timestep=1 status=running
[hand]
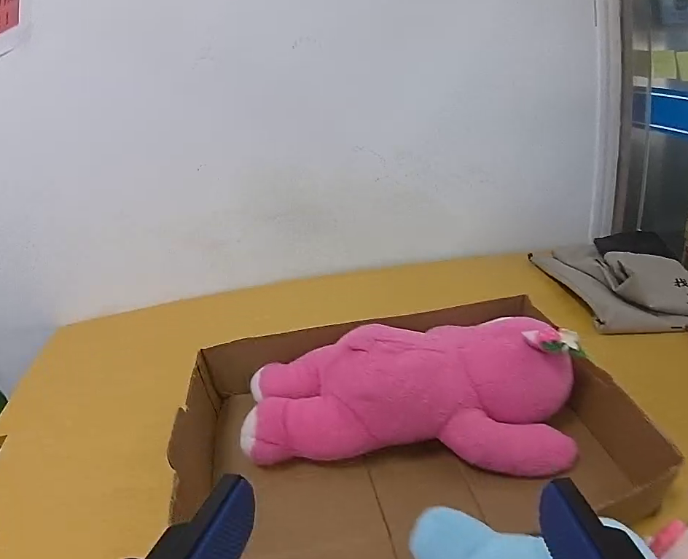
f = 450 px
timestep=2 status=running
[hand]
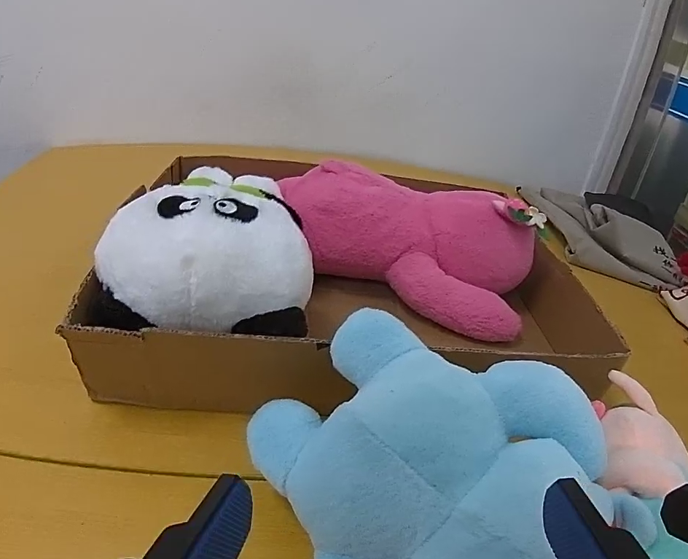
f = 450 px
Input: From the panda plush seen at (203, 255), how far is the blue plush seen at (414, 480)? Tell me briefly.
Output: Straight line: 7.1 inches.
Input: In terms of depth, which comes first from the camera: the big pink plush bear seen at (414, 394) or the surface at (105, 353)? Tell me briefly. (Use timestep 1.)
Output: The big pink plush bear seen at (414, 394), by the look of it.
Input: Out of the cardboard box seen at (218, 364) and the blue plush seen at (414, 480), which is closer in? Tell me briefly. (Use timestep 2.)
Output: The closer one is the blue plush.
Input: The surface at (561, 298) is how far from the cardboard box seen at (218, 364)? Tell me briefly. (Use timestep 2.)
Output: Looks like 13.6 inches.
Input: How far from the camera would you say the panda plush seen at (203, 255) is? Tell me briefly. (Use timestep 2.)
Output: Depth: 10.6 inches.
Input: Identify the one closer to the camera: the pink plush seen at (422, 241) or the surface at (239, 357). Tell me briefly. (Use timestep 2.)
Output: The surface at (239, 357) is closer to the camera.
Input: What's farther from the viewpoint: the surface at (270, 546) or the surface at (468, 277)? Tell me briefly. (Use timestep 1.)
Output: That would be the surface at (468, 277).
